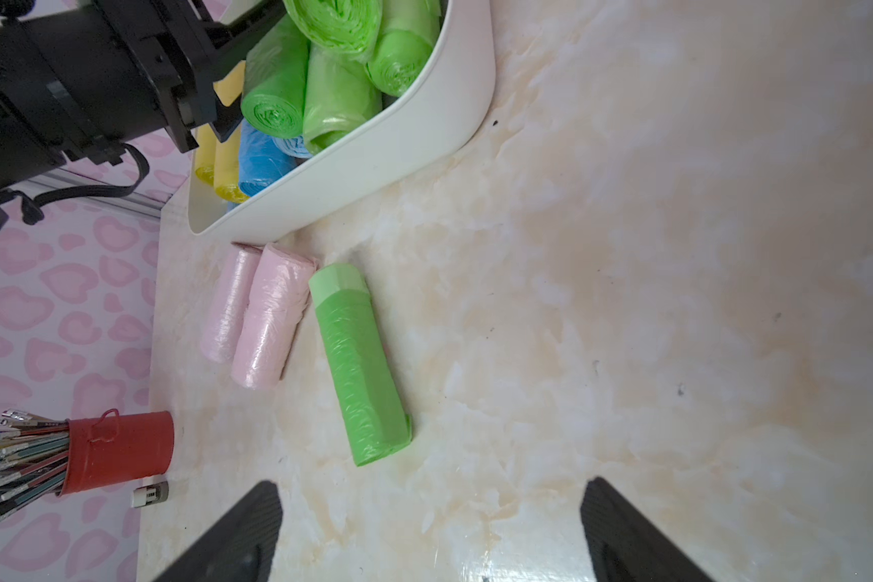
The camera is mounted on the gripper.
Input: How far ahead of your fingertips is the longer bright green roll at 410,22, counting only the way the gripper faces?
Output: 194 millimeters
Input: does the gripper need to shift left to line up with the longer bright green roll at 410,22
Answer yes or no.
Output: Yes
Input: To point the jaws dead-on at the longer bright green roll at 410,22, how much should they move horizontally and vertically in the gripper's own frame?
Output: 11 millimeters to the left / 139 millimeters up
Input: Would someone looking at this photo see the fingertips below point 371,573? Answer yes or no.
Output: No
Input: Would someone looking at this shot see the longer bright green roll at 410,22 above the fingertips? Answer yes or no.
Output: Yes
